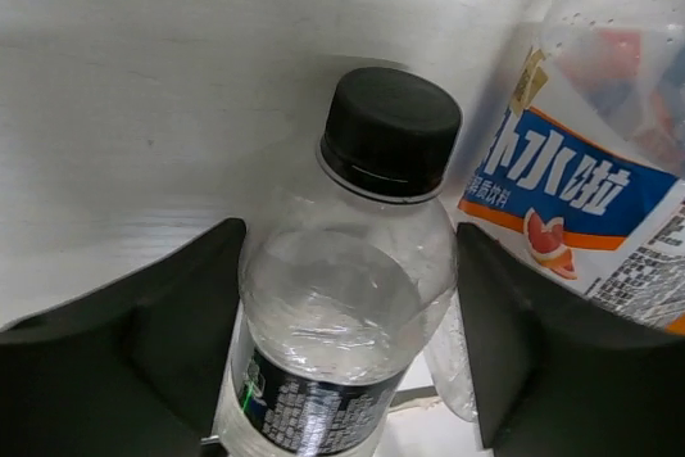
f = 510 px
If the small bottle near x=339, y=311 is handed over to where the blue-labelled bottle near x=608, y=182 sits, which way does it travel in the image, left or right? right
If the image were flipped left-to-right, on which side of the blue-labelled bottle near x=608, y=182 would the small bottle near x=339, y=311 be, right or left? right
